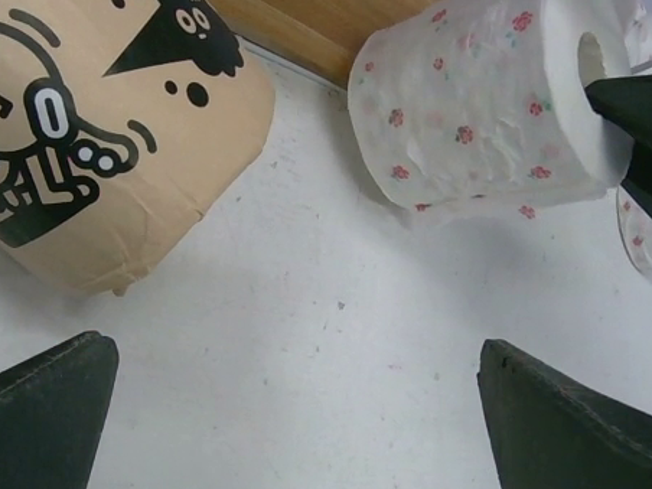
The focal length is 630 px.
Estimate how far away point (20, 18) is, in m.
0.16
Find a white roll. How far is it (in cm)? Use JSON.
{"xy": [478, 126], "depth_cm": 30.2}
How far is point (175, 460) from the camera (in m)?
0.27
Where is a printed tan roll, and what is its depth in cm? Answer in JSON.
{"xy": [23, 48], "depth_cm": 15.7}
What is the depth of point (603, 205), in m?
0.64
